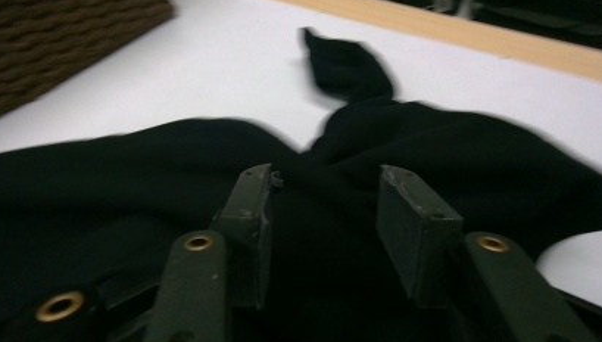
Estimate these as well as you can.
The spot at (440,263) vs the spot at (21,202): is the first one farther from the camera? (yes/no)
No
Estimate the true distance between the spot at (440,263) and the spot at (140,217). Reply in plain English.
I get 15 cm.
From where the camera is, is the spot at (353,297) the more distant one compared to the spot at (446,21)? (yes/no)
No
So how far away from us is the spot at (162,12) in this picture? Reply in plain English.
The depth is 38 cm.
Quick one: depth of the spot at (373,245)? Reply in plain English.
Depth: 17 cm.
